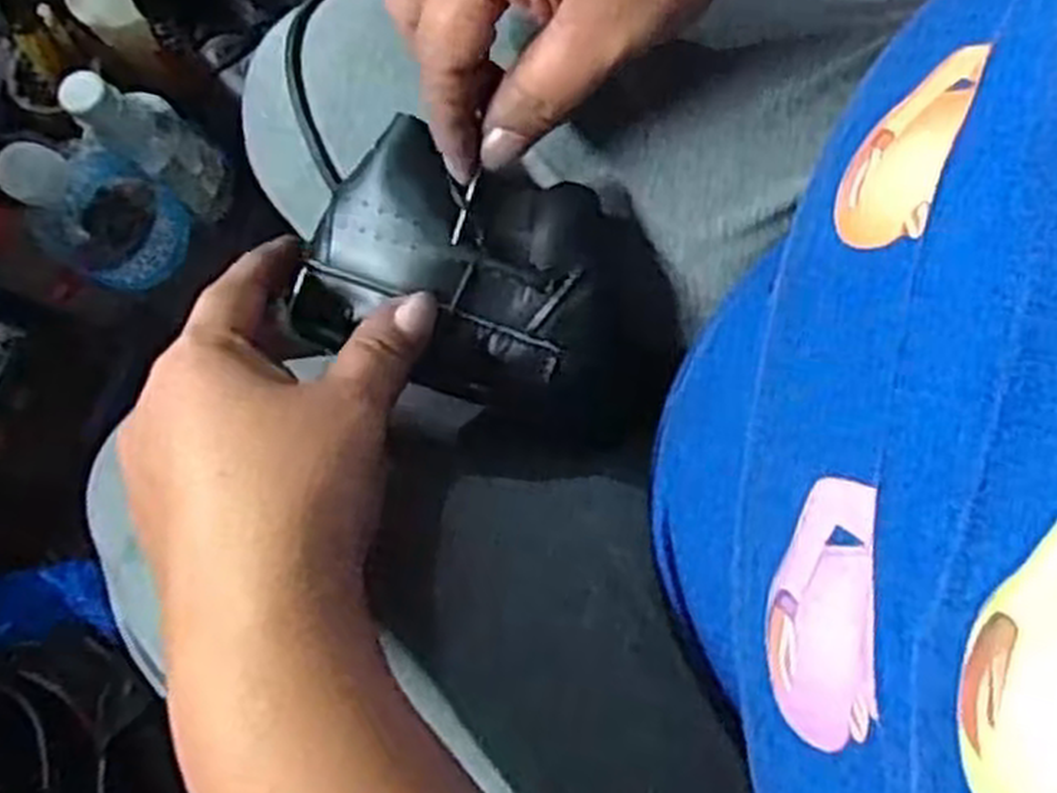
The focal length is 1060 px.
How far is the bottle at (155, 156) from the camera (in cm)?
73.8
